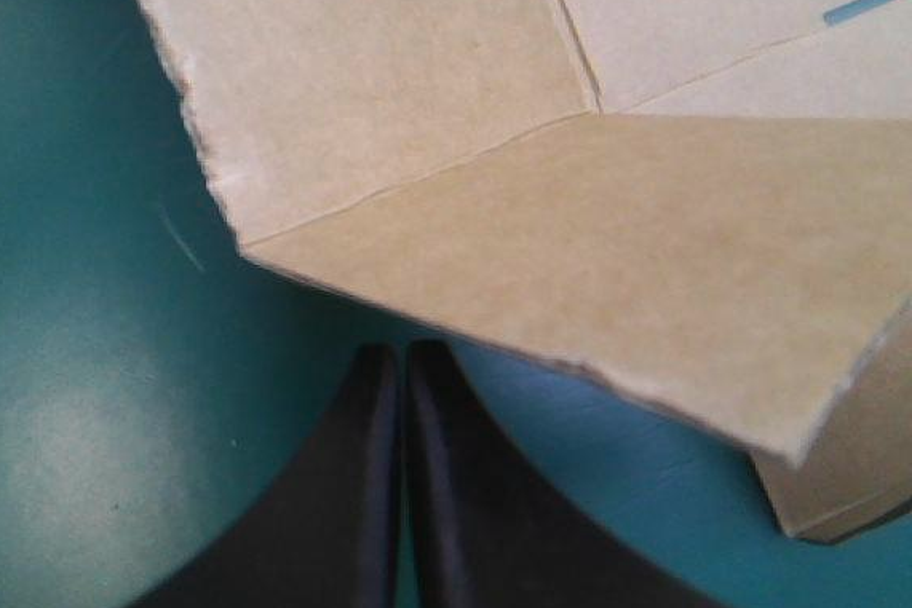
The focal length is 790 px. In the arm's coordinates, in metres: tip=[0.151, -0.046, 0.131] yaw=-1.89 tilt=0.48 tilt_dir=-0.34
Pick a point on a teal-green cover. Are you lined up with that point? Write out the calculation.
Teal-green cover: pixel (43, 441)
Going straight down, the gripper lands at: (399, 363)
Error right in the picture: about -0.080 m
Error up in the picture: about -0.015 m
Picture right, in the arm's axes = (cos(yaw), sin(yaw)) = (cos(-1.89), sin(-1.89)) = (-0.314, -0.949)
Picture up, in the arm's axes = (-sin(yaw), cos(yaw)) = (0.949, -0.314)
Move = error right * picture right + error up * picture up = -0.080 * (-0.314, -0.949) + (-0.015) * (0.949, -0.314) = (0.011, 0.081) m
New position = tip + move = (0.151, -0.046) + (0.011, 0.081) = (0.162, 0.035) m
Length of the move = sqrt(0.011^2 + 0.081^2) = 0.082 m
Lined up (within 0.02 m)? 0.082 >= 0.02, so no
